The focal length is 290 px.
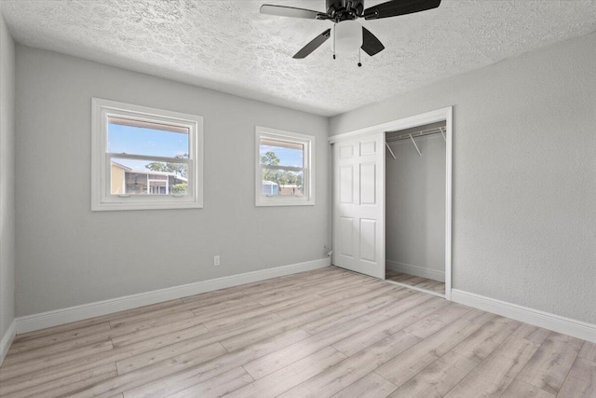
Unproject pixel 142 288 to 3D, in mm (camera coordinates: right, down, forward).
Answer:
(-1740, 1003, 3213)

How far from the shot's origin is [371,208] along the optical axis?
4.36 meters

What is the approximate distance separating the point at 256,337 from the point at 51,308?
1.99 metres

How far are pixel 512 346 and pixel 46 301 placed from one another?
13.6 ft

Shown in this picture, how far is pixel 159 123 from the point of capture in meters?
3.41

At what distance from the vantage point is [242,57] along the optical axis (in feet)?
9.43

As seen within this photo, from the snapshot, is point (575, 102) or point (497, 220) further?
point (497, 220)

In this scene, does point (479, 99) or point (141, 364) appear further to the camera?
point (479, 99)

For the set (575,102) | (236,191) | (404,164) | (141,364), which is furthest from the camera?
(404,164)

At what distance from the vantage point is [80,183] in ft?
9.39

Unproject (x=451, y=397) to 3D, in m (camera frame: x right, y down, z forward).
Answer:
(0.94, 1.21, 1.75)

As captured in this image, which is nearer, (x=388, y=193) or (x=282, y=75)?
(x=282, y=75)

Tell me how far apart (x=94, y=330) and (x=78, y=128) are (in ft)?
6.40

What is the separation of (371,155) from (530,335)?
278cm

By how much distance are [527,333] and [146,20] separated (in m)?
4.21

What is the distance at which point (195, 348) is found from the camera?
7.66 ft

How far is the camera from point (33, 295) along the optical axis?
264 cm

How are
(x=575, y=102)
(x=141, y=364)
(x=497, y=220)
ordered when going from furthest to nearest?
(x=497, y=220)
(x=575, y=102)
(x=141, y=364)

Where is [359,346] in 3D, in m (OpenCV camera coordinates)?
(0.51, 1.21, 2.35)

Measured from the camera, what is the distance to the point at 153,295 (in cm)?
326

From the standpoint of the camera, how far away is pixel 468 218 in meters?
3.22

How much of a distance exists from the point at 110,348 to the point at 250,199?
7.49 ft

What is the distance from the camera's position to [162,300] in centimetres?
332
